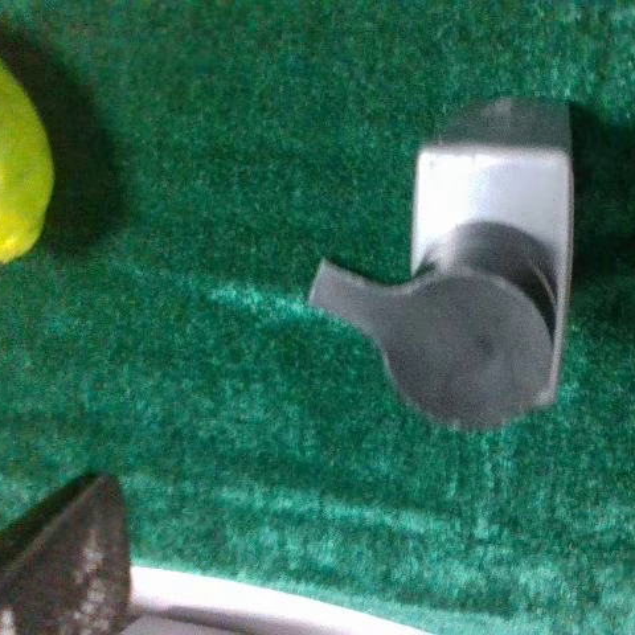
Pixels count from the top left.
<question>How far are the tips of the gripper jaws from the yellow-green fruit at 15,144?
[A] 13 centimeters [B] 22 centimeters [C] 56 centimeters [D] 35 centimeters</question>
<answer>B</answer>
